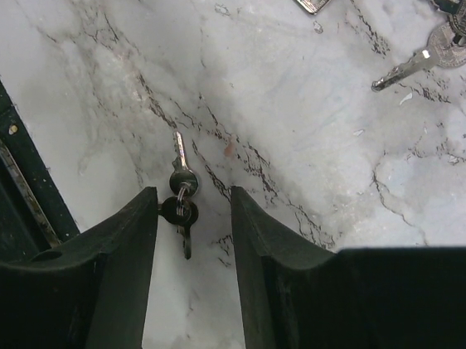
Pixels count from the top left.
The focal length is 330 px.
Along the line the hand is pointing, how far ahead of the fingertips does the key at (443, 54) lie? Reply in plain English.
To be level with the key at (443, 54), the gripper must still advance 41 mm.
Quick one: is the key at (443, 54) leftward of the tool tip? Yes or no?
No
